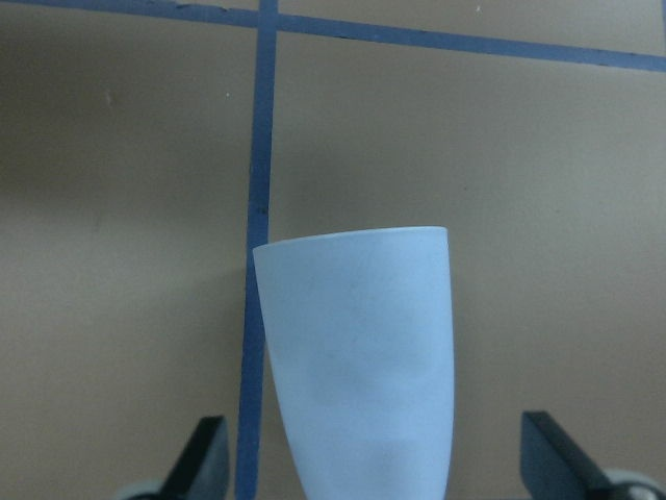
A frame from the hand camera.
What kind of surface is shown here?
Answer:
A flat grey-brown surface with blue lines
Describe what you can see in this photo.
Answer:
A plain, pale tapered object that looks like a paper cup is on a grey-brown surface marked with dark blue lines. Two dark, blurry gripper fingers show at the bottom left and bottom right corners. Nothing else is on the visible part of the surface.
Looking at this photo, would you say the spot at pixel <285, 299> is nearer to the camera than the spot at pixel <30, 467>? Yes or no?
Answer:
Yes
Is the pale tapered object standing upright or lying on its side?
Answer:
It appears to be lying on its side.
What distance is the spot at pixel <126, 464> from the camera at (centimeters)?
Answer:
21.3 cm
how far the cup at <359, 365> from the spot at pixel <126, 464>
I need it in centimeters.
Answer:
12.2 cm
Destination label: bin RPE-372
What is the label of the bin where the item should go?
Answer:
The item should go to bin RPE-372.
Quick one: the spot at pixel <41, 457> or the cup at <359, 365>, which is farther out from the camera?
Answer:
The spot at pixel <41, 457>
